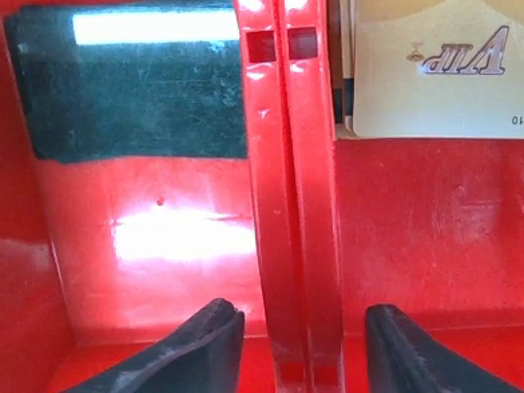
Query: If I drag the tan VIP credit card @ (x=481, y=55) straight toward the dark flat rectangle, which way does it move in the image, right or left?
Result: left
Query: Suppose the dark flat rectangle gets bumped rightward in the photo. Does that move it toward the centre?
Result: yes
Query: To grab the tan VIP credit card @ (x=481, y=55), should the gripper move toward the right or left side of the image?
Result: right
